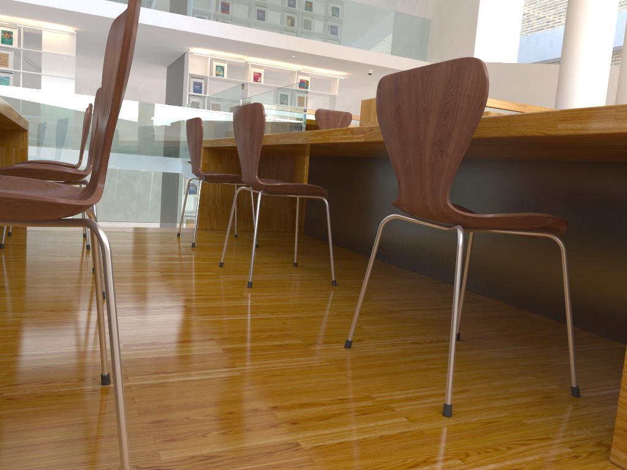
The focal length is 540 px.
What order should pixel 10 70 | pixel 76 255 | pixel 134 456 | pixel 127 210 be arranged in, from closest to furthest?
pixel 134 456
pixel 76 255
pixel 127 210
pixel 10 70

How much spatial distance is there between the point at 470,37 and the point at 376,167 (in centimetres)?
682

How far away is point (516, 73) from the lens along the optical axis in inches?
317

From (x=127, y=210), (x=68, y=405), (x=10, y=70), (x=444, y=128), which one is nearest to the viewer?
(x=68, y=405)

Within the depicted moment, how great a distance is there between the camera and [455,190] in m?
2.40

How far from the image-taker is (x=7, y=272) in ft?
6.51

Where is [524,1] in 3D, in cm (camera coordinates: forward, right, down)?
(825, 321, -355)

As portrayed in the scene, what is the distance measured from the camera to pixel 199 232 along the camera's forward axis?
3565 millimetres

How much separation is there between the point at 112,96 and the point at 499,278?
179cm

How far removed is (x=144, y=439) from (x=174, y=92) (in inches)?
402

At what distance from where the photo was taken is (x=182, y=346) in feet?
4.39

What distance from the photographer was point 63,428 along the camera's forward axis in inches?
35.3

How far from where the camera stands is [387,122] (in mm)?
1297

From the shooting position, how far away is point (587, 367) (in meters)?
1.42

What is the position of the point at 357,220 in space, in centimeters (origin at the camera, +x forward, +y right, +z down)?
(319, 26, -8)

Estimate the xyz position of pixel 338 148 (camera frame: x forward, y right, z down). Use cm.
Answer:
(228, 10, -36)

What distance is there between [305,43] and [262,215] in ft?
18.5

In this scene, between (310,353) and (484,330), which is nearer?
(310,353)

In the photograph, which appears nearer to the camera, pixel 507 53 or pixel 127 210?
pixel 127 210

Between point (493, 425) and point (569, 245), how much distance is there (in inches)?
40.7

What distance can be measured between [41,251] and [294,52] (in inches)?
280

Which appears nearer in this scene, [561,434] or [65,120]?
[561,434]

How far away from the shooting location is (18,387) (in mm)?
1037
